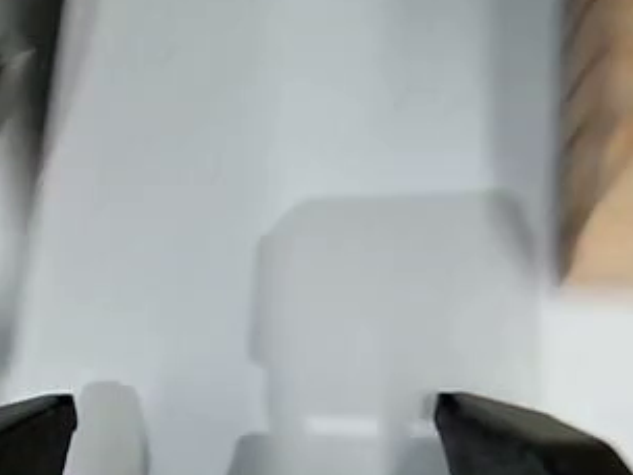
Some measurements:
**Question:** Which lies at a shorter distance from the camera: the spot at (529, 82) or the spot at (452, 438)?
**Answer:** The spot at (452, 438) is closest.

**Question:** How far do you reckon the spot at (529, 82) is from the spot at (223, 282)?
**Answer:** roughly 68 mm

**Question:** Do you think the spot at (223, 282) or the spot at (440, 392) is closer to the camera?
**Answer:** The spot at (440, 392) is closer to the camera.

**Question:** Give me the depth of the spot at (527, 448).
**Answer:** Somewhere near 70 mm.

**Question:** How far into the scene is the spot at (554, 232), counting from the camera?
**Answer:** Close to 113 mm.

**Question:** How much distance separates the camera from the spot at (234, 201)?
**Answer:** 131 mm.

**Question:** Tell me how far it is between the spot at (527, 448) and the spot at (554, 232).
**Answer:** I get 52 mm.

